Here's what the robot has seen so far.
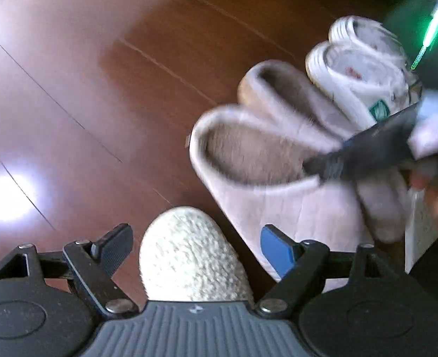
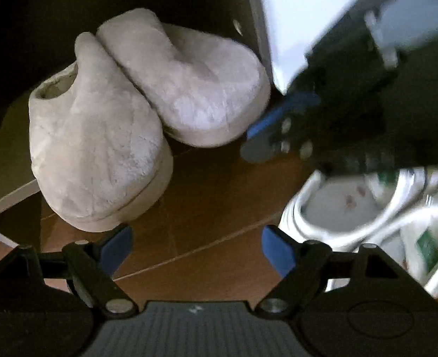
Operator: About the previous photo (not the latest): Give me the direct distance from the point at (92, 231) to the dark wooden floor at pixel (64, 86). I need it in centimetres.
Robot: approximately 24.8 cm
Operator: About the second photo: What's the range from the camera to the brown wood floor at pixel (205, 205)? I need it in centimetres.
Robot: approximately 34.2 cm
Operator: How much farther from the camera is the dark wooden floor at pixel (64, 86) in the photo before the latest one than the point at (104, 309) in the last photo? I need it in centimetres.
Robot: 31.2 cm
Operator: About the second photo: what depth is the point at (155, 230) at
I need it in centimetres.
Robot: approximately 33.6 cm
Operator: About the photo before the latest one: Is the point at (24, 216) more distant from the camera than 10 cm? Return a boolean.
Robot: true
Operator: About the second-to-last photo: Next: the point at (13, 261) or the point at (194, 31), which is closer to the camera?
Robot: the point at (13, 261)
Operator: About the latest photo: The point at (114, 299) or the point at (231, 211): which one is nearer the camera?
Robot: the point at (114, 299)
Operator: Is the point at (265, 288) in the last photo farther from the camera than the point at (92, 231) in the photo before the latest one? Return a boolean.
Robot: false
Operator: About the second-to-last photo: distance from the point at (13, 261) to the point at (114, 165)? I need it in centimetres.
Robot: approximately 30.3 cm
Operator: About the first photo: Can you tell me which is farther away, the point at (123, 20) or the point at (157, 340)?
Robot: the point at (123, 20)
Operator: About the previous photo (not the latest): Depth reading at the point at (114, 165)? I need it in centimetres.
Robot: approximately 36.2 cm
